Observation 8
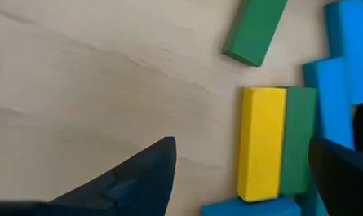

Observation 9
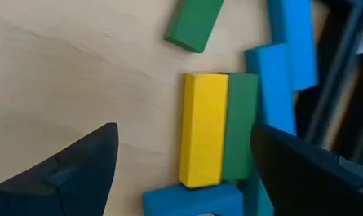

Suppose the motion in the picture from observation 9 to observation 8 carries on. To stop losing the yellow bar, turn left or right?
Right.
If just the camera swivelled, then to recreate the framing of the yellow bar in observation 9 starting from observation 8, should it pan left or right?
Right.
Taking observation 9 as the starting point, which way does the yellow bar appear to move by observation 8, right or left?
Right.
